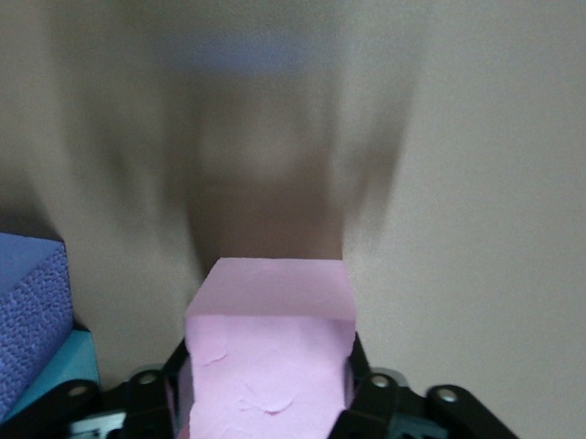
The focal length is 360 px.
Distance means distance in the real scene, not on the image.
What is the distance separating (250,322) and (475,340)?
148mm

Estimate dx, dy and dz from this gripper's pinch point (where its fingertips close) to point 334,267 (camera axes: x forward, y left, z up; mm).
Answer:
(7, -29, 41)

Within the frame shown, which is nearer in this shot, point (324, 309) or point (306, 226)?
point (324, 309)

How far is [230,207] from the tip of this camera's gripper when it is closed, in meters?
0.07

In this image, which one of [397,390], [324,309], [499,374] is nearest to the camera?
[397,390]

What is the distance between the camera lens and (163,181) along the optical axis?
16.3 centimetres

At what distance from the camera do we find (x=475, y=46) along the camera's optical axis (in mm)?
138

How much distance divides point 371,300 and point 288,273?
0.183ft

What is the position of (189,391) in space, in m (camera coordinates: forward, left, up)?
(0.131, 0.040, -0.063)

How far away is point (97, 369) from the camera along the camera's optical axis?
216 millimetres

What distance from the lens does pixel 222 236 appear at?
175 mm

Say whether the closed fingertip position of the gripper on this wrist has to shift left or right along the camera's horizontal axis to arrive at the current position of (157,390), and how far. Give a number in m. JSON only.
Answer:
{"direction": "left", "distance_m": 0.033}

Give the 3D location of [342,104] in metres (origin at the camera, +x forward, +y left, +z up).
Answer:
(0.148, -0.020, 0.050)

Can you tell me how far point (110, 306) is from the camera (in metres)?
0.20

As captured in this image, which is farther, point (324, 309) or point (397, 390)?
point (324, 309)

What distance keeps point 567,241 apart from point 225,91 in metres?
0.18

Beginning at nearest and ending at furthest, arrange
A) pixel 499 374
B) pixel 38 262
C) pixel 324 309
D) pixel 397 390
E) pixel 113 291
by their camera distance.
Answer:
pixel 397 390
pixel 324 309
pixel 38 262
pixel 113 291
pixel 499 374

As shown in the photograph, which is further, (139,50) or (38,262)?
(38,262)

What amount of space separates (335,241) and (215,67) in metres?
0.10

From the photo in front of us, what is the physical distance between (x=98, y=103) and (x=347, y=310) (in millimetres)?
132

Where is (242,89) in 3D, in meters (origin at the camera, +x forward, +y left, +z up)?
(0.145, 0.022, 0.055)

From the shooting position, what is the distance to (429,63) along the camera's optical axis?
0.14 m

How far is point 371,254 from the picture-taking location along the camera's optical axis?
0.18m

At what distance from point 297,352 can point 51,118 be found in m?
0.14

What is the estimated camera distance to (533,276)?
18.5 centimetres

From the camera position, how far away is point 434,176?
0.529 feet

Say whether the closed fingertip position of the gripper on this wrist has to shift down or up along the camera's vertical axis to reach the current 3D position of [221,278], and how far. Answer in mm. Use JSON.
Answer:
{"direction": "up", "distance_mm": 38}
